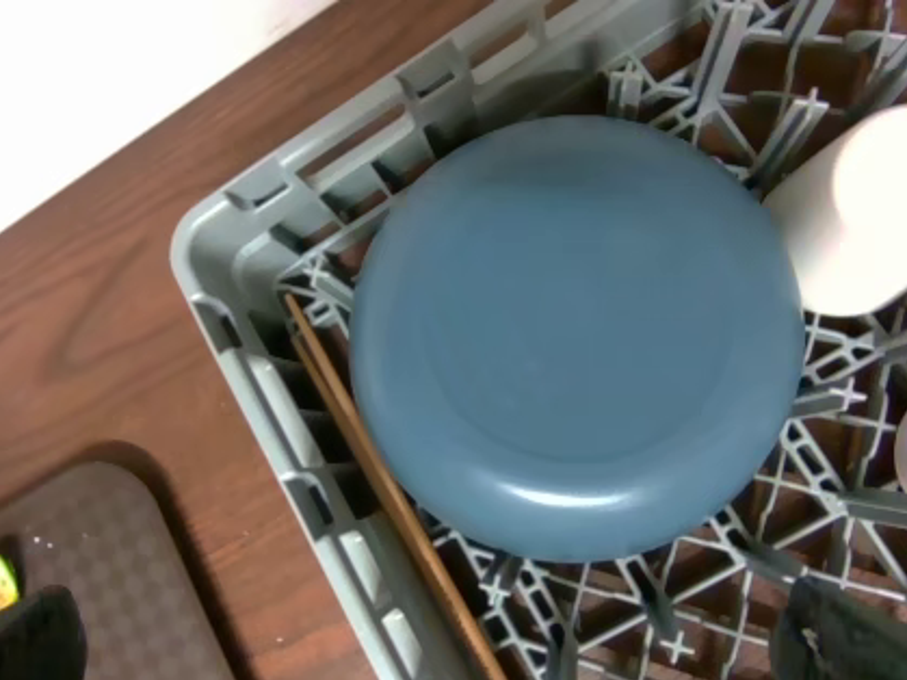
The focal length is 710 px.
the light-blue bowl at x=581, y=325 lateral offset from the jaws ... Right: 62 mm.
the light-blue bowl at x=581, y=325 approach depth from the fingertips ... 185 mm.
